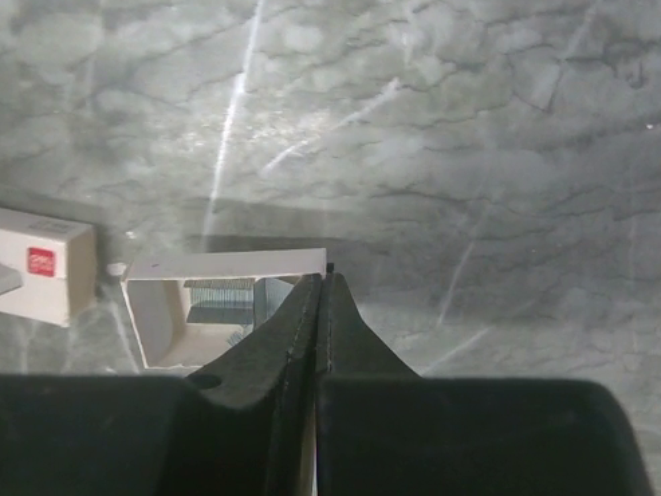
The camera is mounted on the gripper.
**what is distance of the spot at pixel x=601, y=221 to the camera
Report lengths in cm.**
14.0 centimetres

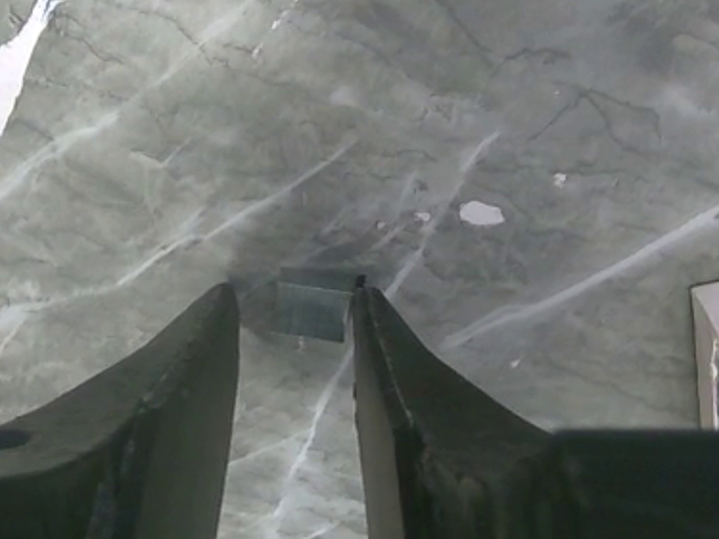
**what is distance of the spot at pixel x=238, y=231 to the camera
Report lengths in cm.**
14.3 centimetres

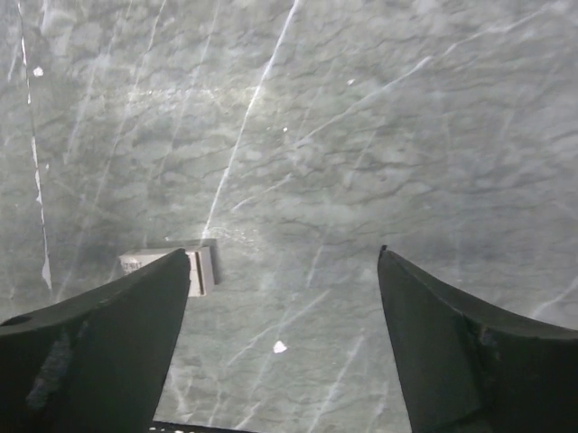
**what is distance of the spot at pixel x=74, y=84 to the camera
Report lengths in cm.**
22.8 centimetres

